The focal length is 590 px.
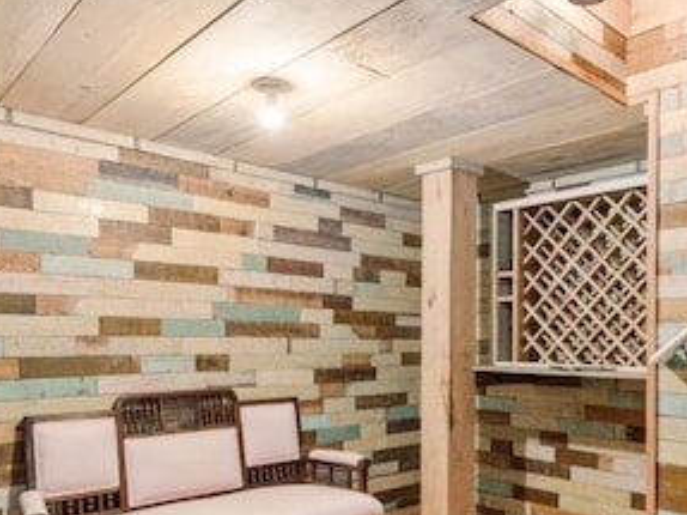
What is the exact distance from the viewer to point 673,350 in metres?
1.82

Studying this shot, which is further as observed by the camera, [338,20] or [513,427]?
[513,427]

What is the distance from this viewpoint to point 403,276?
379 centimetres

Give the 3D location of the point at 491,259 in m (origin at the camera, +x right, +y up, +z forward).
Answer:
(0.90, -0.04, 3.45)

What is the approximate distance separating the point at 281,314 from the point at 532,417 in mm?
1530

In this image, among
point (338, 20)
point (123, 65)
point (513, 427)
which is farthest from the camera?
point (513, 427)

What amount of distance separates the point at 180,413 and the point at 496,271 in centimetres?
184

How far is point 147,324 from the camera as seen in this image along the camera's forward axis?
279 centimetres

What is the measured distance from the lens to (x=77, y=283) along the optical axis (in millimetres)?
2648

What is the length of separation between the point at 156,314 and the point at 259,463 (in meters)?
0.87

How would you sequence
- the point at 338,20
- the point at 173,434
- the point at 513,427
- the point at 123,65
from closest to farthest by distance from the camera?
the point at 338,20 < the point at 123,65 < the point at 173,434 < the point at 513,427

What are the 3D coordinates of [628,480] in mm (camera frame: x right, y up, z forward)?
(1427, -1115, 2652)

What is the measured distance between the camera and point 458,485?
2.72 m

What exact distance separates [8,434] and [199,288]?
1003 mm

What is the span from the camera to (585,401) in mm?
2910

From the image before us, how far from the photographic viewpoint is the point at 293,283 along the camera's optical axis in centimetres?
327

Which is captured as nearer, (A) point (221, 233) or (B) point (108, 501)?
(B) point (108, 501)

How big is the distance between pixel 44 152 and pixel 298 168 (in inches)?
46.3

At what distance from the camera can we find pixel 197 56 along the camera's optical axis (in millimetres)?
2055

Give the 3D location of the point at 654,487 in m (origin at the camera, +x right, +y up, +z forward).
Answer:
(1.07, -0.79, 1.80)

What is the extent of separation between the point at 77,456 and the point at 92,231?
954 millimetres

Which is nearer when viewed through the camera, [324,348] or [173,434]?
[173,434]

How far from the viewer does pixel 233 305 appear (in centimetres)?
306
